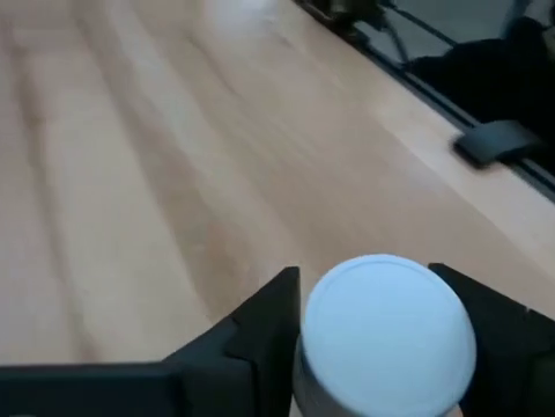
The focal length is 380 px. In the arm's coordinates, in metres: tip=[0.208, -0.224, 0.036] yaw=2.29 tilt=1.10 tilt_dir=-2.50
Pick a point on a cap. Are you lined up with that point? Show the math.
Cap: at (389, 336)
Where the gripper would land if it went straight down: (332, 354)
Offset right in the picture ≈ -0.001 m
Offset up in the picture ≈ -0.028 m (measured in the arm's xy plane; from this camera angle, the point appears above the landing spot)
Picture right, in the arm's axes = (cos(yaw), sin(yaw)) = (cos(2.29), sin(2.29)) = (-0.659, 0.752)
Picture up, in the arm's axes = (-sin(yaw), cos(yaw)) = (-0.752, -0.659)
Move = offset right × picture right + offset up × picture up = -0.001 × (-0.659, 0.752) + (-0.028) × (-0.752, -0.659) = (0.022, 0.018) m
Target = tip + move = (0.208, -0.224) + (0.022, 0.018) = (0.230, -0.206) m
Length of the move = √(0.022² + 0.018²) = 0.028 m
Lined up (within 0.02 m)? 0.028 ≥ 0.02, so no
